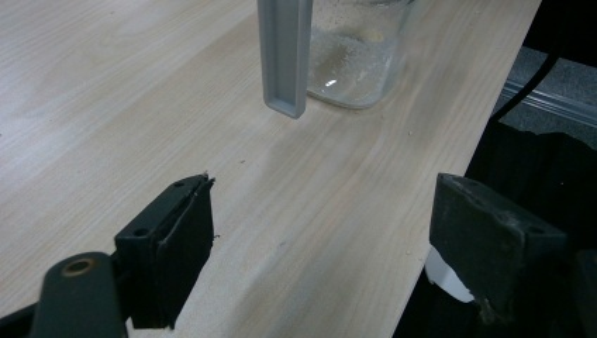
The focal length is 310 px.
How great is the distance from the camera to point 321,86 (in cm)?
17.9

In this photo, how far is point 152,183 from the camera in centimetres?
15.7

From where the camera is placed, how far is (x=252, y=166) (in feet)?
0.534

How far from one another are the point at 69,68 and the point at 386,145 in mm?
216

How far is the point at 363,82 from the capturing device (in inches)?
6.70

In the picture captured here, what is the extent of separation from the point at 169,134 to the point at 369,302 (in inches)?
5.37

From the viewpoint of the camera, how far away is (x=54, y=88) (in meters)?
0.196

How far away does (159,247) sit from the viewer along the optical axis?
0.066 meters

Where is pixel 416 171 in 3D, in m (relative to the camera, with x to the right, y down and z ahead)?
(0.063, 0.002, 0.161)

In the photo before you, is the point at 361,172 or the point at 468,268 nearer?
the point at 468,268

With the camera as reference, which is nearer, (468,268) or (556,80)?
(468,268)

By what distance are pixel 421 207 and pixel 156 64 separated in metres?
0.192

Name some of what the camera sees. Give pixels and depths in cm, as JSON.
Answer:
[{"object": "jar", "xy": [355, 52], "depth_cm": 15.3}]

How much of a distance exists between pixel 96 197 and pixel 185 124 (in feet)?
0.196

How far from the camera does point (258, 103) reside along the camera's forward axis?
188mm

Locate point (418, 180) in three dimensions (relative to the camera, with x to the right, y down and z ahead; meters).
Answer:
(0.063, 0.007, 0.158)

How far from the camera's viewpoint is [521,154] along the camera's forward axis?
0.919ft

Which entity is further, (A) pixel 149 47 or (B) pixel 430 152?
(A) pixel 149 47
